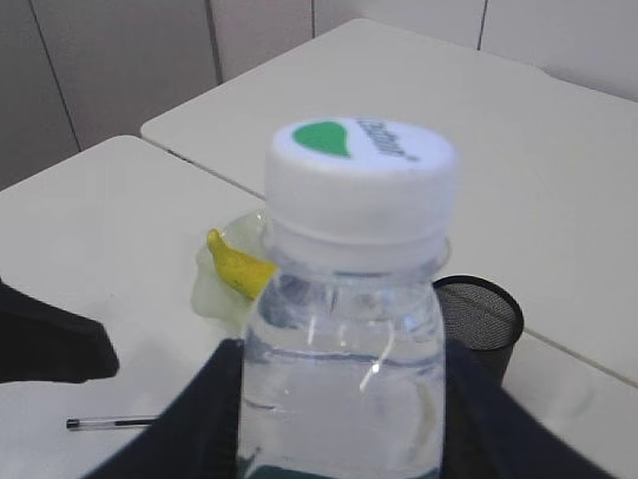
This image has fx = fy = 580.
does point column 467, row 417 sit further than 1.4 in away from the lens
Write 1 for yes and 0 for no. 1
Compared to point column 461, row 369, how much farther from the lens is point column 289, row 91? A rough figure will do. That's about 36 in.
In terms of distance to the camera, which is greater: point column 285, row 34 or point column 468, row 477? The farther one is point column 285, row 34.
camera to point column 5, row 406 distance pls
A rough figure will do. I'd say 21 in.
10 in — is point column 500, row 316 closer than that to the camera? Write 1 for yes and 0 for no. 0
